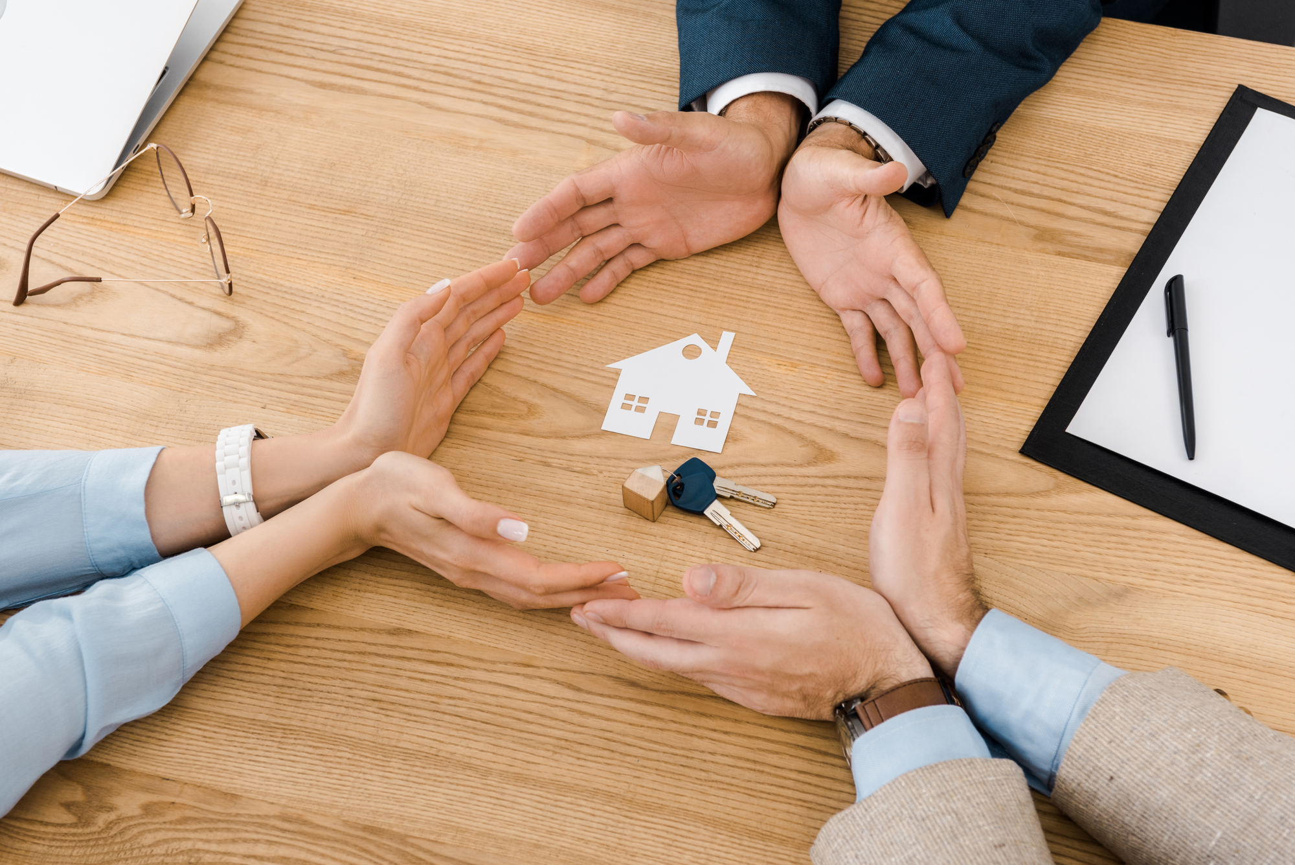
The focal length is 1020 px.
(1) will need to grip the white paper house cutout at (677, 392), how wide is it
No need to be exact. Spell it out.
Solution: Ten centimetres
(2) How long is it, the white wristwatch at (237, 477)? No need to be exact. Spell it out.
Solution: Seven centimetres
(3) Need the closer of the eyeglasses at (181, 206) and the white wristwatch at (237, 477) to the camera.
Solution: The white wristwatch
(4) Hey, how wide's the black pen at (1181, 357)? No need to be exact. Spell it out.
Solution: One centimetre
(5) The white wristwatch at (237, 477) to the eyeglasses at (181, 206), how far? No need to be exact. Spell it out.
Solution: Twenty-six centimetres
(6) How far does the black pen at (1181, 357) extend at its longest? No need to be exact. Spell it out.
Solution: Twelve centimetres
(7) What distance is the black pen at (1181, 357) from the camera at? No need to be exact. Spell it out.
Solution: Sixty-six centimetres
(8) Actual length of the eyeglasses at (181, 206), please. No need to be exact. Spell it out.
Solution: Sixteen centimetres
